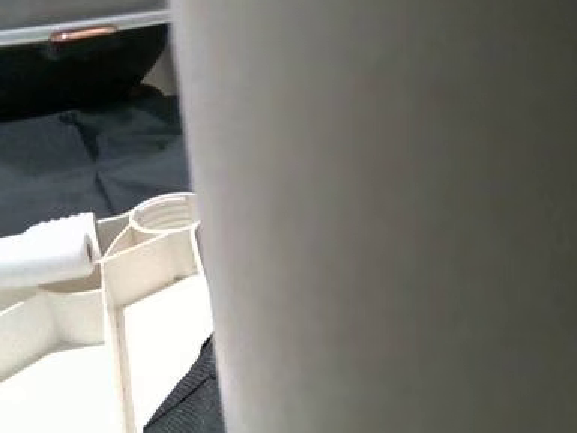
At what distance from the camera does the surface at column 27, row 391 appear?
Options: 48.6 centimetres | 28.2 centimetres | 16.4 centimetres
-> 28.2 centimetres
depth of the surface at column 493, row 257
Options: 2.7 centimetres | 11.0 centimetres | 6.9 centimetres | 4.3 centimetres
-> 4.3 centimetres
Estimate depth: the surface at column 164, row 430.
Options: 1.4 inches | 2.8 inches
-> 2.8 inches
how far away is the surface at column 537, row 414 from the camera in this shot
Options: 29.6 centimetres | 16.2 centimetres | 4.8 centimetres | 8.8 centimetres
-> 4.8 centimetres
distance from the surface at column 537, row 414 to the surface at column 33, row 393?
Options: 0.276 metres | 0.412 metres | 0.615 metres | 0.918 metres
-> 0.276 metres
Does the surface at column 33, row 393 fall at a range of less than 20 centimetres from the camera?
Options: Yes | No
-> No
